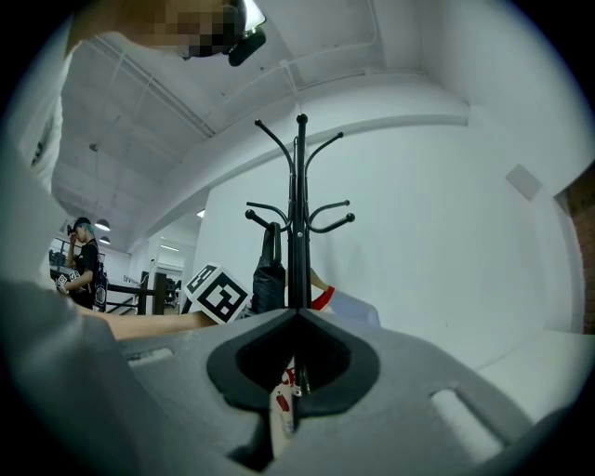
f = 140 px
Kindly provide the distance between the coat rack seen at <299, 215> and the point seen at <268, 271>. No need to be exact.
approximately 17 cm
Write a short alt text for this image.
Gripper view of a black coat stand
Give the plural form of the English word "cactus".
Cacti or cactuses
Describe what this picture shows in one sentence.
A fisheye view past a grey gripper shows a black coat rack with items hanging on it against a white wall, with a person standing in the background on the left.
How far does the camera sit from the point seen at <268, 271>? No need to be exact.
approximately 26 cm
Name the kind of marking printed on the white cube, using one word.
Fiducial
